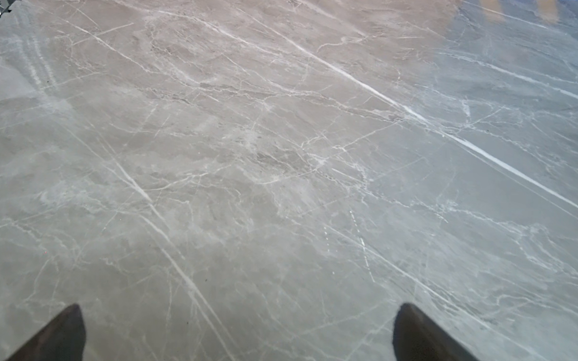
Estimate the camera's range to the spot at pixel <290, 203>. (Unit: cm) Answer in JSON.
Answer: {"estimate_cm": 20.9}
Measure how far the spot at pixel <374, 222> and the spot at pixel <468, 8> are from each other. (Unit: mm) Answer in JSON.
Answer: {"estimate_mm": 350}
